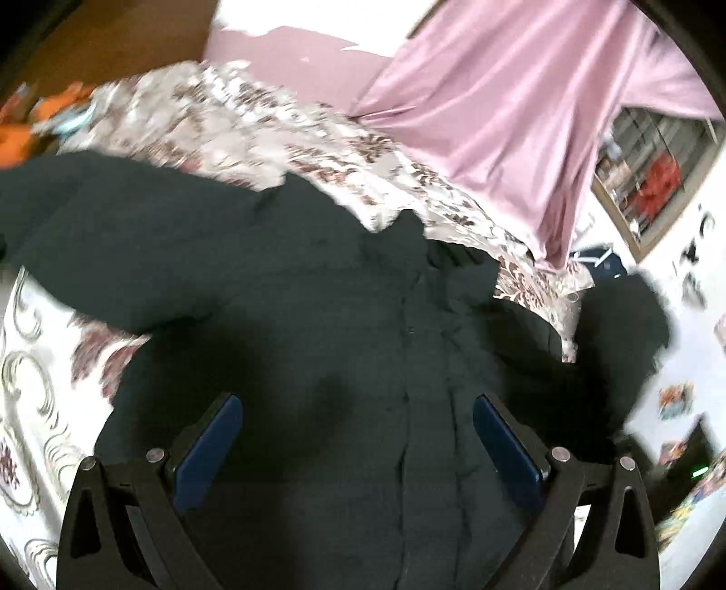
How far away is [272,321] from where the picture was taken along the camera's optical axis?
20.5cm

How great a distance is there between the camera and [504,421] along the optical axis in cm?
8.2

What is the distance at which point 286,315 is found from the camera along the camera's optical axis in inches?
8.54

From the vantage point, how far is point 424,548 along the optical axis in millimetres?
170

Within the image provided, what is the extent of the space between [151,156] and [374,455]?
495 mm

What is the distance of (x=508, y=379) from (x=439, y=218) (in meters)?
0.498

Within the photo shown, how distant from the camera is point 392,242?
1.254 feet

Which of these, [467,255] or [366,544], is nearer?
[366,544]

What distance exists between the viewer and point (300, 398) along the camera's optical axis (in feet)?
0.642

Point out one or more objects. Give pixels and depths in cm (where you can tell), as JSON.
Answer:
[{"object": "floral bedspread", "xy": [272, 119], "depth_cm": 66.7}, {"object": "large black button-front garment", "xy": [295, 317], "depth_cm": 22.3}, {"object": "pink curtain", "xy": [522, 99]}]

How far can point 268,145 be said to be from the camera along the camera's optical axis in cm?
41.6

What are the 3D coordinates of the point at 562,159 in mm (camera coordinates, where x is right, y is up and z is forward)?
(839, 639, 783)

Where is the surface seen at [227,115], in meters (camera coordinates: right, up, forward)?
(-0.385, 0.588, 0.600)

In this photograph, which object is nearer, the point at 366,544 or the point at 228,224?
the point at 366,544

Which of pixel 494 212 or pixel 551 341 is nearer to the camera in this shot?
pixel 551 341

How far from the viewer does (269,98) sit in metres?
0.692

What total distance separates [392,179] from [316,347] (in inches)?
22.39

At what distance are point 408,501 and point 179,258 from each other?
0.258 m
